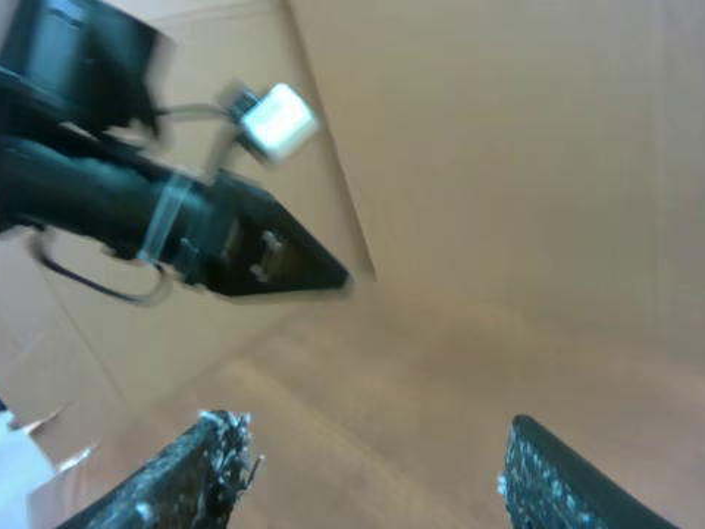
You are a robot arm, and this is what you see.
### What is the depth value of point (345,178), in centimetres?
It's about 110.0 cm away.

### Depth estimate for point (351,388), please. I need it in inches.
Looks like 32.3 in.

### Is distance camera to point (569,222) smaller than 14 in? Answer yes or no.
no

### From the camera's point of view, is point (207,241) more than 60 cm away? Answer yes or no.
no

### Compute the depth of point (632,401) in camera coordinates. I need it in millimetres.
Point (632,401) sits about 591 mm away.

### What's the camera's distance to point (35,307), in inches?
About 33.1 in.

